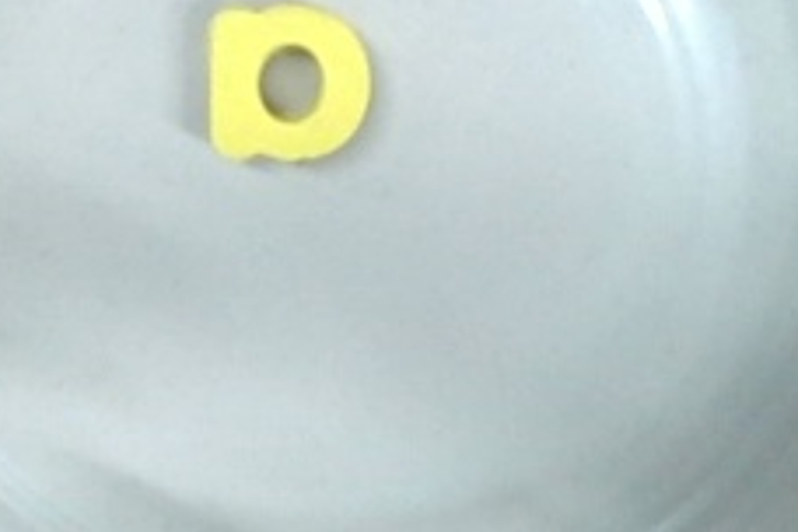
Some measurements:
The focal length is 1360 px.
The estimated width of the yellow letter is 2.5 cm.
